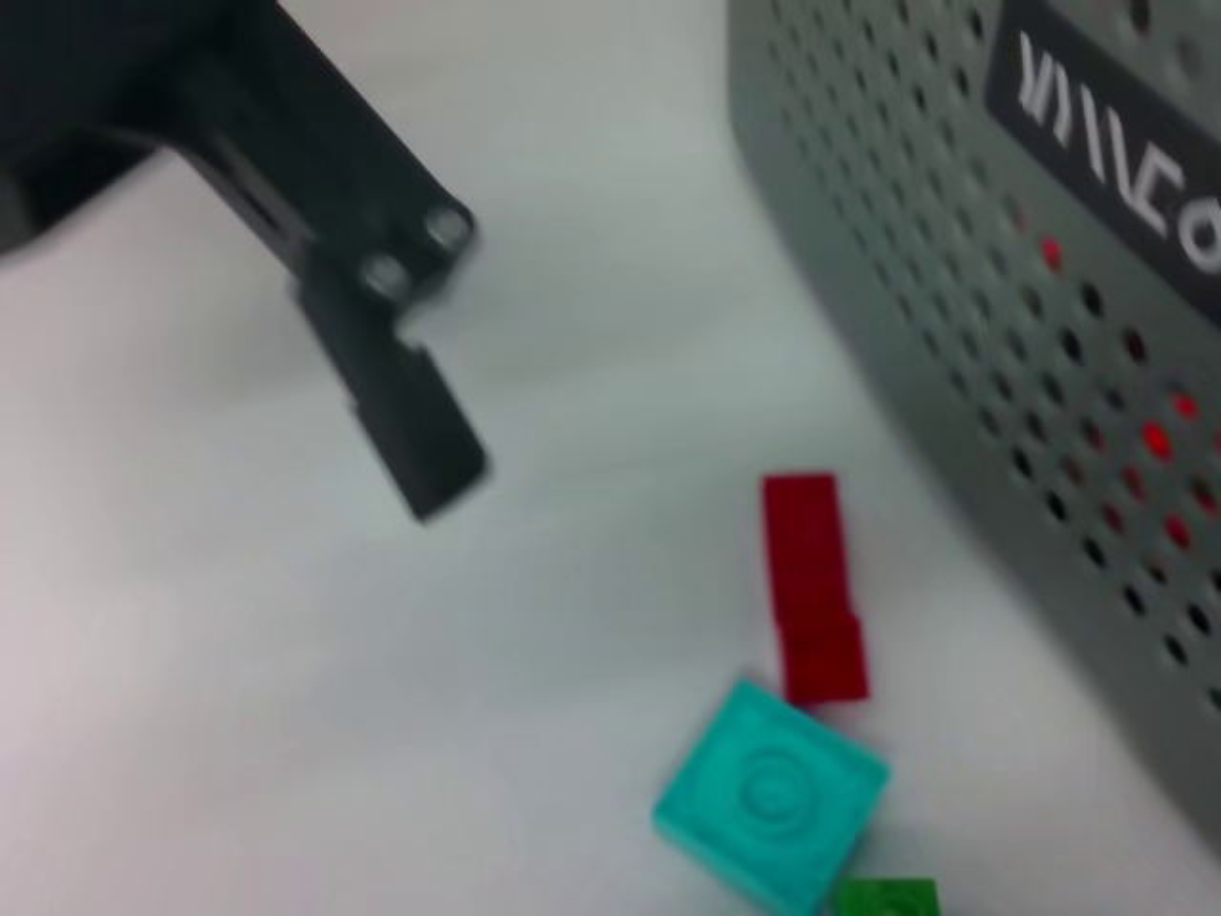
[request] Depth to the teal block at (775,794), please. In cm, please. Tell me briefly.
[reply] The teal block at (775,794) is at a depth of 20.8 cm.
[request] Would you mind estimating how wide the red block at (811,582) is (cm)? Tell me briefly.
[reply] The breadth of the red block at (811,582) is about 1.6 cm.
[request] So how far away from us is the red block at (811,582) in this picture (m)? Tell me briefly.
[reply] Looking through the camera, the red block at (811,582) is about 0.232 m away.
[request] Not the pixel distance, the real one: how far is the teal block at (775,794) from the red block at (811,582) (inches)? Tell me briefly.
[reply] The teal block at (775,794) and the red block at (811,582) are 1.7 in apart.
